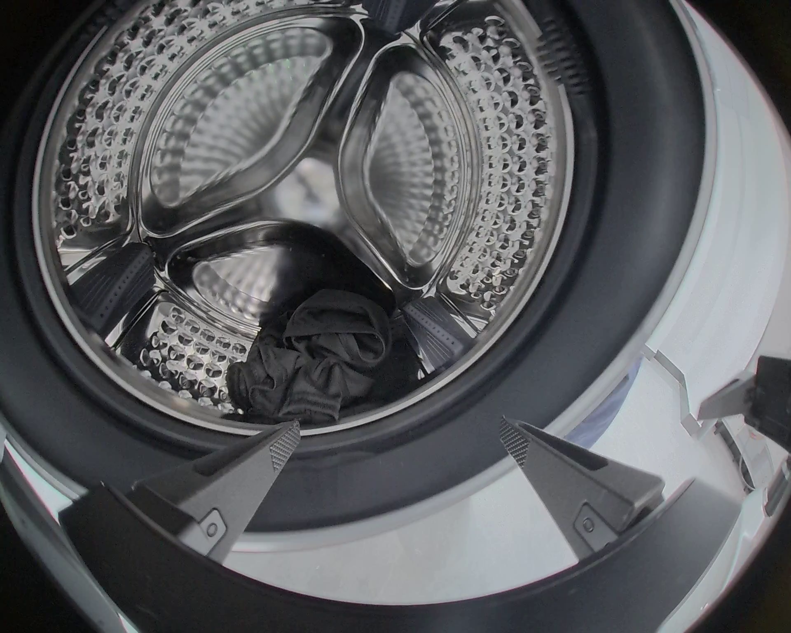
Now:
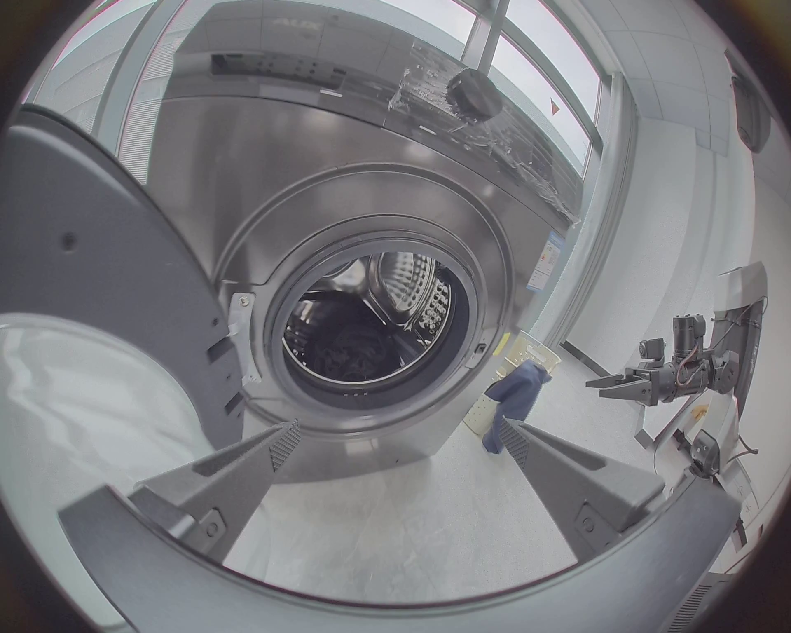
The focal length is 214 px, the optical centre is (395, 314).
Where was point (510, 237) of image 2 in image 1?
out of view
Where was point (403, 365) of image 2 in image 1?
[428, 373]
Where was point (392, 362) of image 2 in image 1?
[401, 370]
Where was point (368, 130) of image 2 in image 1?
out of view
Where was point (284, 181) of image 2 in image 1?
out of view
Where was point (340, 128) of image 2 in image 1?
out of view
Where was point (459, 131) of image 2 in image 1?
out of view
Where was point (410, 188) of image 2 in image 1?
out of view
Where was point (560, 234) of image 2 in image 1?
out of view
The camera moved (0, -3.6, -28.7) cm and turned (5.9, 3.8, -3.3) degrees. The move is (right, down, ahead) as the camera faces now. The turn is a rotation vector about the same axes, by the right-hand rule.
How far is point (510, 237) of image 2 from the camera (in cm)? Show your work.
Match in image 1: out of view, so can't triangulate
Depth ≈ 27.1 cm
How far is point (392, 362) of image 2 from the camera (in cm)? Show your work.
Match in image 1: (401, 370)
Lens distortion: small
Corrected for the turn = (401, 370) rotated by (-5.9, -3.8, 3.3) degrees = (383, 394)
Parallax in y = 394 - 362 = 32 px
Pixels from centre = 394 - 314 = 80 px
Depth = (focal length · move down - pixels from centre · move ahead) / parallax = (214 · (-3.6) - 80 · (-28.7)) / 32 = (-770.4 - (-2296)) / 32 = 1525.6 / 32 = 47.7 cm
